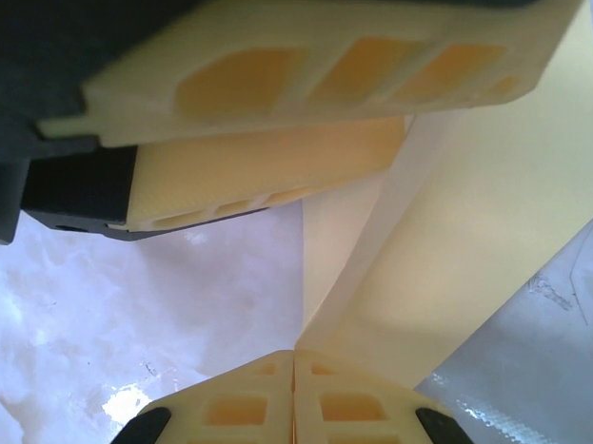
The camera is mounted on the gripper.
The paper @ (464,233) and the point at (98,259) are 137 mm apart.
Measured in 3D, the distance from the point at (98,238) to the point at (542,205) is 163 mm.
The actual distance between the point at (251,248) and the point at (59,400) is close to 89 mm.
